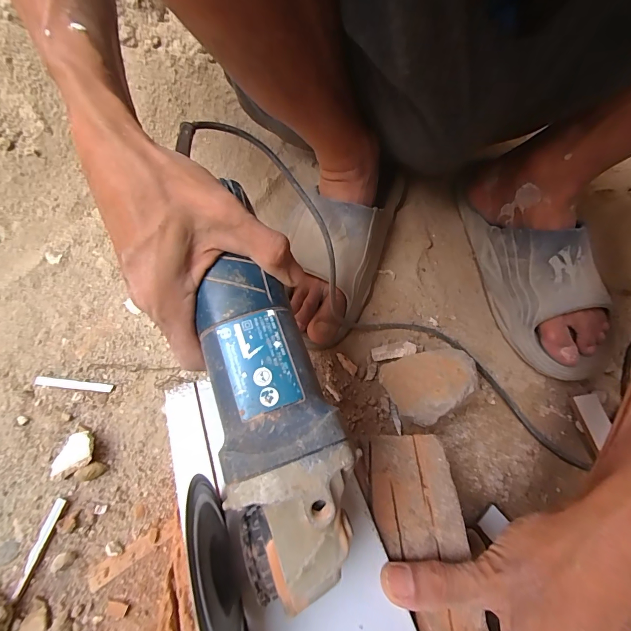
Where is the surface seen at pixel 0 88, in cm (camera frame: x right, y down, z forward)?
(-37.2, -26.8, 41.6)

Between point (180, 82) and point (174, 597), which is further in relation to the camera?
point (180, 82)

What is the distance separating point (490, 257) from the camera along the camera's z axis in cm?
42.7

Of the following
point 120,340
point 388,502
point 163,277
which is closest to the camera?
point 163,277

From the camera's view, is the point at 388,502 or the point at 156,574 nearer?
the point at 388,502

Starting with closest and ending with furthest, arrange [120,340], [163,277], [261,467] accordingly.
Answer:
[261,467]
[163,277]
[120,340]

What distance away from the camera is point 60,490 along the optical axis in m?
0.305

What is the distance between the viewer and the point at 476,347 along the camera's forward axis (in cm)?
40.7

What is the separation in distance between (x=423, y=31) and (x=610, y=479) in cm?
26.9

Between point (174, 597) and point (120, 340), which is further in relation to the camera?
point (120, 340)

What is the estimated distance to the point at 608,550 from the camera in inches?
6.80

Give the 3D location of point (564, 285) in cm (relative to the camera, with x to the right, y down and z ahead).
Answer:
(26.0, -3.1, 36.9)

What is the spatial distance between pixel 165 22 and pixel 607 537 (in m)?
0.700

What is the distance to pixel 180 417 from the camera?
0.857ft

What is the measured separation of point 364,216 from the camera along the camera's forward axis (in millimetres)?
372

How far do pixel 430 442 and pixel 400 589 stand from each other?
0.327 ft

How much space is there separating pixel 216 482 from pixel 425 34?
1.017 ft

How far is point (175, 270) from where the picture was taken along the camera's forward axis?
200 mm

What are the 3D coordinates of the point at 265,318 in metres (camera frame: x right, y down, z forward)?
(-0.030, 0.002, 0.209)

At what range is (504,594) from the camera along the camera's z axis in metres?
0.198

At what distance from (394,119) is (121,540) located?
425 mm

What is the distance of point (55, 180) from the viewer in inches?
16.73

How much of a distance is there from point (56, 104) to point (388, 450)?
1.799ft
